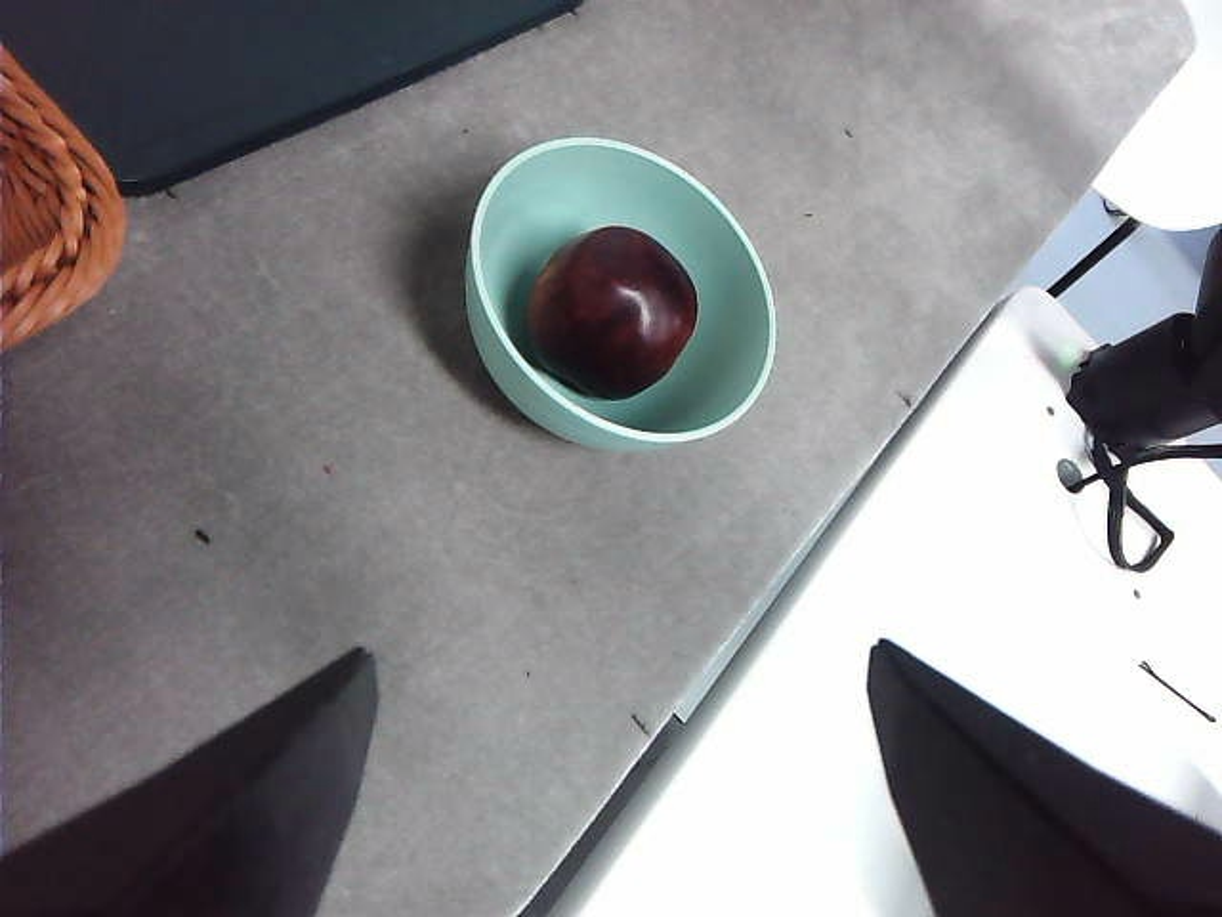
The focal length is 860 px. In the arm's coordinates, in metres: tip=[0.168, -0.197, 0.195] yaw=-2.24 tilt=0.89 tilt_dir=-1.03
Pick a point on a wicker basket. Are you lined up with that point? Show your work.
Wicker basket: at (62, 205)
Where the gripper would land if lowered straight down: (404, 786)
Offset right in the image ≈ -0.115 m
Offset up in the image ≈ 0.129 m
Image right, in the arm's axes = (cos(yaw), sin(yaw)) = (cos(-2.24), sin(-2.24)) = (-0.620, -0.784)
Image up, in the arm's axes = (-sin(yaw), cos(yaw)) = (0.784, -0.620)
Move = offset right · image right + offset up · image up = -0.115 · (-0.620, -0.784) + 0.129 · (0.784, -0.620) = (0.172, 0.010) m
Goal = tip + move = (0.168, -0.197) + (0.172, 0.010) = (0.340, -0.187) m
Distance to move = √(0.172² + 0.010²) = 0.172 m
Lined up (within 0.02 m)? 0.172 ≥ 0.02, so no
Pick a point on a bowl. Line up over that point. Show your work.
Bowl: at (569, 186)
Where the gripper would land if lowered straight down: (404, 786)
Offset right in the image ≈ 0.032 m
Offset up in the image ≈ 0.219 m
Image right, in the arm's axes = (cos(yaw), sin(yaw)) = (cos(-2.24), sin(-2.24)) = (-0.620, -0.784)
Image up, in the arm's axes = (-sin(yaw), cos(yaw)) = (0.784, -0.620)
Move = offset right · image right + offset up · image up = 0.032 · (-0.620, -0.784) + 0.219 · (0.784, -0.620) = (0.152, -0.161) m
Goal = tip + move = (0.168, -0.197) + (0.152, -0.161) = (0.320, -0.358) m
Distance to move = √(0.152² + (-0.161)²) = 0.221 m
Lined up to begin with (within 0.02 m)? 0.221 ≥ 0.02, so no
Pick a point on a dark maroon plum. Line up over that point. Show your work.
Dark maroon plum: at (613, 297)
Where the gripper would land if lowered straight down: (404, 786)
Offset right in the image ≈ 0.043 m
Offset up in the image ≈ 0.154 m
Image right, in the arm's axes = (cos(yaw), sin(yaw)) = (cos(-2.24), sin(-2.24)) = (-0.620, -0.784)
Image up, in the arm's axes = (-sin(yaw), cos(yaw)) = (0.784, -0.620)
Move = offset right · image right + offset up · image up = 0.043 · (-0.620, -0.784) + 0.154 · (0.784, -0.620) = (0.094, -0.129) m
Goal = tip + move = (0.168, -0.197) + (0.094, -0.129) = (0.262, -0.326) m
Distance to move = √(0.094² + (-0.129)²) = 0.160 m
Lined up to begin with (within 0.02 m)? 0.160 ≥ 0.02, so no
